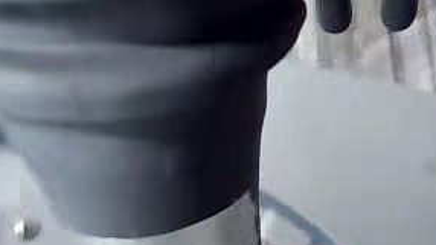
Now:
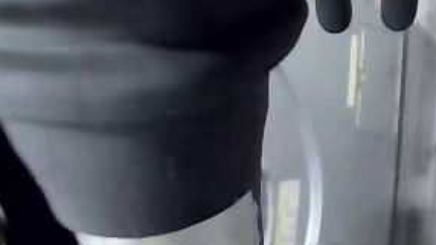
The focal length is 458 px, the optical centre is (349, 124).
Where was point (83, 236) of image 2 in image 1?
on the gripper
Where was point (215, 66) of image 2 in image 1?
on the gripper
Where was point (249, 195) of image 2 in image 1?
on the gripper
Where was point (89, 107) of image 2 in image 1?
on the gripper
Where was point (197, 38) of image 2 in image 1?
on the gripper
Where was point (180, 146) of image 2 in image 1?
on the gripper
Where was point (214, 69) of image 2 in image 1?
on the gripper
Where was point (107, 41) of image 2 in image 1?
on the gripper
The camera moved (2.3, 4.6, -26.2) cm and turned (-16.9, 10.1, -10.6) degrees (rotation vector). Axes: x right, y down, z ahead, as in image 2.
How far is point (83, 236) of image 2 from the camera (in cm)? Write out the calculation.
Match in image 1: it moves with the camera, so can't triangulate
Depth by eye ≈ 5.8 cm
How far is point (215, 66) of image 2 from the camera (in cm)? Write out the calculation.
Match in image 1: it moves with the camera, so can't triangulate
Depth by eye ≈ 5.4 cm
